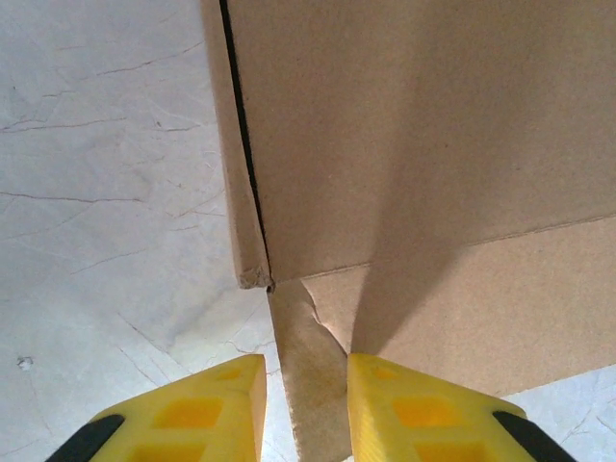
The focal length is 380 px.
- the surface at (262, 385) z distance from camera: 89 millimetres
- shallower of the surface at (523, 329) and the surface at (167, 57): the surface at (523, 329)
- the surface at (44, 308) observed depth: 120 millimetres
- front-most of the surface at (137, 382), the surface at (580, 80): the surface at (580, 80)
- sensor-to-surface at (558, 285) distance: 101 millimetres
